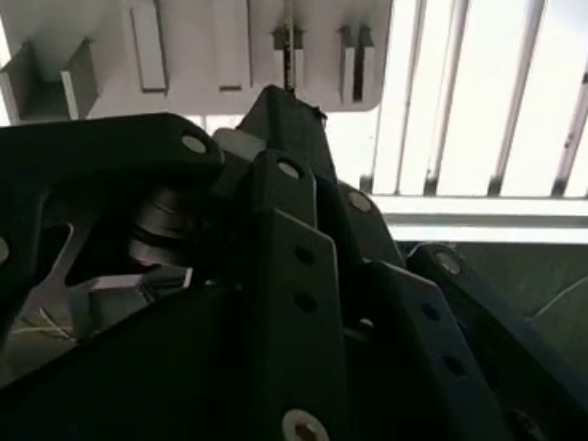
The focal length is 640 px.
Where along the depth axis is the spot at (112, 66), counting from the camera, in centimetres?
Depth: 34.0cm.
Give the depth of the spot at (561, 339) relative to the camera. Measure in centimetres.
It's roughly 168.6cm from the lens.
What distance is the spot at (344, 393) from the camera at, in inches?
The spot at (344, 393) sits about 3.0in away.
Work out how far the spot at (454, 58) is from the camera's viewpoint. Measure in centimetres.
Close to 35.3cm.
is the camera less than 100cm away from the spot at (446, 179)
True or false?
true
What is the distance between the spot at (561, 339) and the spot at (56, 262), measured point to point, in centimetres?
Somewhere around 176.4cm.
